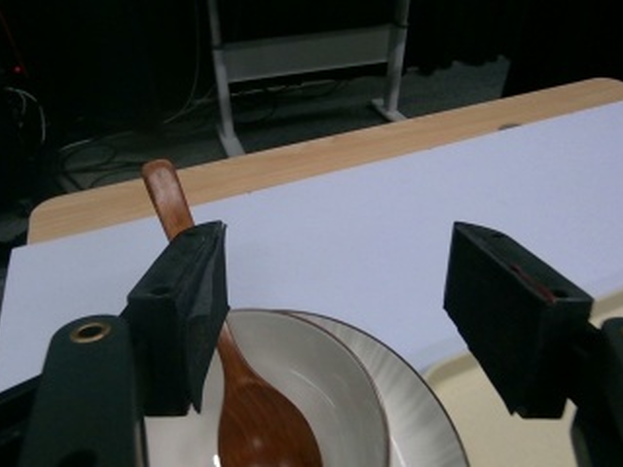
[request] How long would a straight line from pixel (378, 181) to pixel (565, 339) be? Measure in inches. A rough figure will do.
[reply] ~13 inches
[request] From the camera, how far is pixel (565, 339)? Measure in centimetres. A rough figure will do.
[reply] ~7 centimetres
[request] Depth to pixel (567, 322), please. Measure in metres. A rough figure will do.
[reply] ~0.07 metres
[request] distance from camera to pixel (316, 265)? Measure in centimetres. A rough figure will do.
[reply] ~32 centimetres
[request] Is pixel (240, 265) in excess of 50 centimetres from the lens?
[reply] nope
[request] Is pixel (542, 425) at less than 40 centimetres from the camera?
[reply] yep
